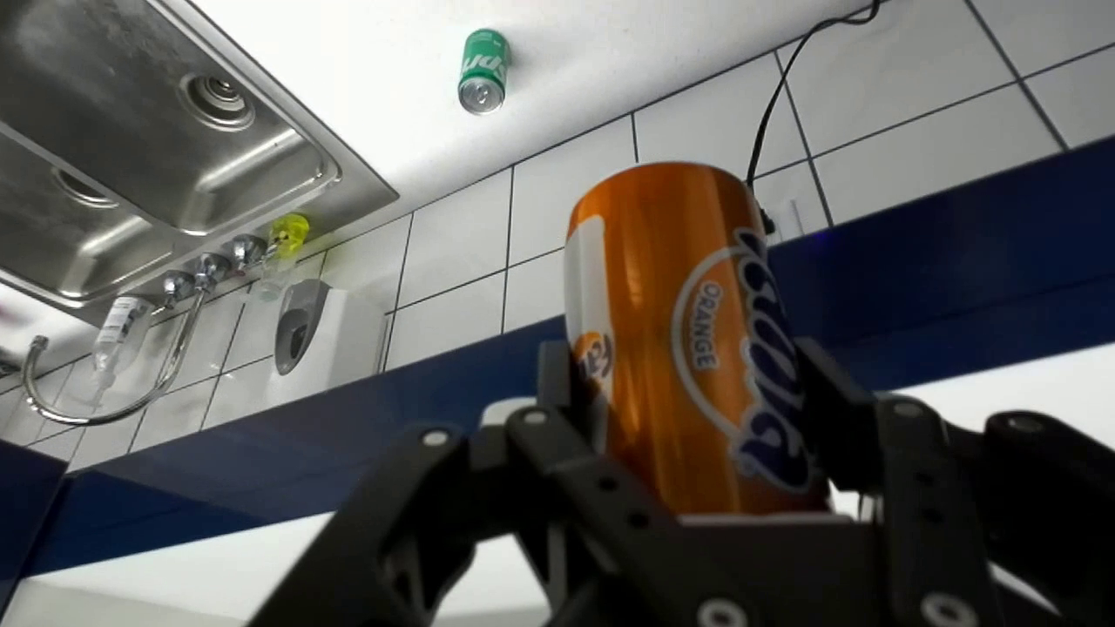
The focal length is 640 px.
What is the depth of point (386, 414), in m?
0.317
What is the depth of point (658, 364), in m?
0.134
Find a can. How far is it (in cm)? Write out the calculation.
Location: (653, 287)
Endpoints: (581, 373), (788, 325)
Apparent size = √((788 - 581)² + (373 - 325)²) = 212 px
Real size ≈ 4.9 cm
Depth = focal length × real size / apparent size = 640 × 4.9 / 212 = 14.8 cm
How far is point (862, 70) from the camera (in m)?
0.715
